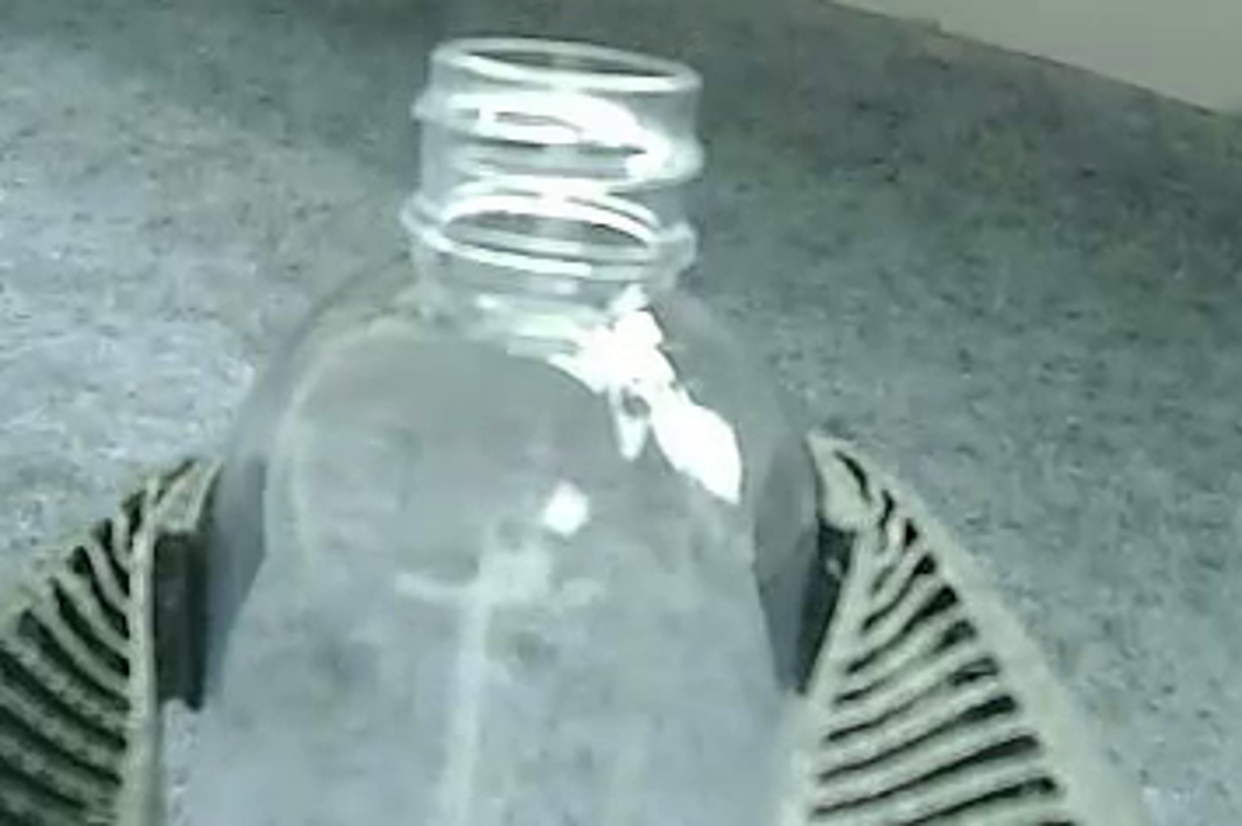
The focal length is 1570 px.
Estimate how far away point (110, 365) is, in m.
0.315
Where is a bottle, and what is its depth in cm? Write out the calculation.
Location: (516, 512)
Edges: (214, 519), (810, 565)
Span in pixels = √((810 - 214)² + (565 - 519)²) = 598 px
Actual span ≈ 4.4 cm
Depth = focal length × actual span / span in pixels = 1570 × 4.4 / 598 = 11.6 cm
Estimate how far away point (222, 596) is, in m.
0.114
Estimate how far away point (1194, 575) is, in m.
0.298
